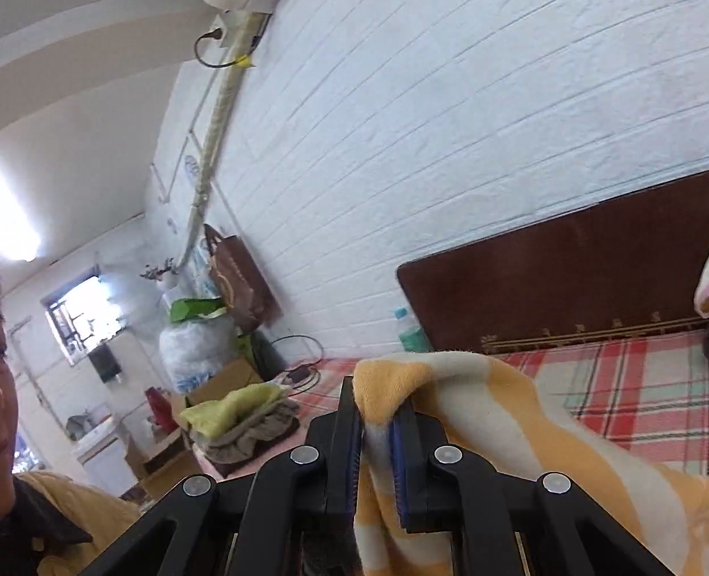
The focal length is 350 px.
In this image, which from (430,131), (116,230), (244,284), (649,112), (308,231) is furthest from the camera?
(116,230)

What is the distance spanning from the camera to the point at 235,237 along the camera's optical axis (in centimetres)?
133.7

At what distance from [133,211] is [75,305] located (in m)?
0.908

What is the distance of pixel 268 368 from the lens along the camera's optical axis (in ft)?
5.518

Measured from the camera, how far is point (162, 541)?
49mm

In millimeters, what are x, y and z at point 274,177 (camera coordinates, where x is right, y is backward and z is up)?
(-252, -1054, 345)

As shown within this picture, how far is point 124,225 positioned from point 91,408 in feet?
4.653

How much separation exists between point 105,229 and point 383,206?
2440 mm

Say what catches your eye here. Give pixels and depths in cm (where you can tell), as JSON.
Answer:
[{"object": "plaid bedsheet", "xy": [659, 391], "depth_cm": 33.9}, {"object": "white brick wall", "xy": [489, 123], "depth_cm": 54.7}, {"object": "orange-and-white striped garment", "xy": [533, 453]}]

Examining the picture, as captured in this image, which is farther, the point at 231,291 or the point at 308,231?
the point at 231,291

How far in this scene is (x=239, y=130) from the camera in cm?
106.7

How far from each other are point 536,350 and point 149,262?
2.658 metres

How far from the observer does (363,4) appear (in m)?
0.566

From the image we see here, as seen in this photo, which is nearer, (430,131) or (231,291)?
(430,131)

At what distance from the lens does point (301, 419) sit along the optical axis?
37.33 inches

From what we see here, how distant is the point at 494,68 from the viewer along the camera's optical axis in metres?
0.486

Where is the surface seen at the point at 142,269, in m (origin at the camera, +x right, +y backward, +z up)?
(-1.631, -2.363, 0.145)

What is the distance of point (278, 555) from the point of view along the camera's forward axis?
0.046 m
